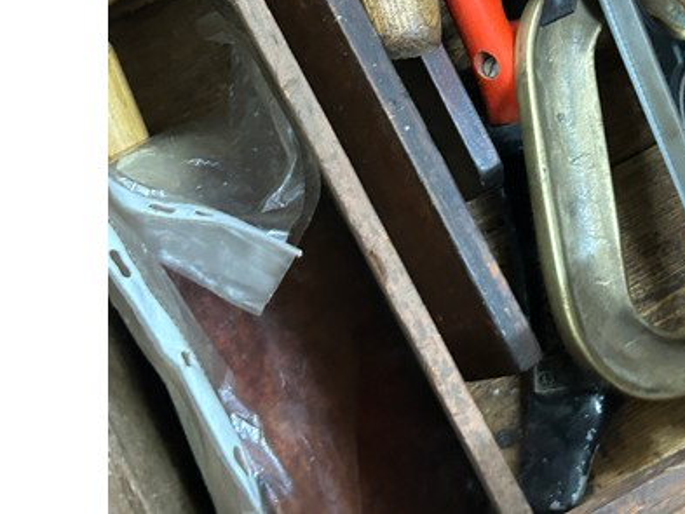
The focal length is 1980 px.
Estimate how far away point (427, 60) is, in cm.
89.4
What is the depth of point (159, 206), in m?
0.837
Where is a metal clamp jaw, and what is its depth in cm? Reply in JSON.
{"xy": [596, 227], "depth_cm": 91.1}
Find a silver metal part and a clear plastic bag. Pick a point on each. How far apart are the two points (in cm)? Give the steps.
Silver metal part: pixel (666, 126), depth ≈ 89.1 cm
Clear plastic bag: pixel (223, 187), depth ≈ 88.3 cm
Offset across the image ≈ 20.0 cm
Depth offset = 89.1 − 88.3 = 0.8 cm
Straight-line distance = √(offset across the image² + depth offset²) = √(20.0² + 0.8²) = 20.0 cm
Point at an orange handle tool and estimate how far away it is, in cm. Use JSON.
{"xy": [473, 0], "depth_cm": 91.0}
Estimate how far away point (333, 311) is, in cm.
90.1
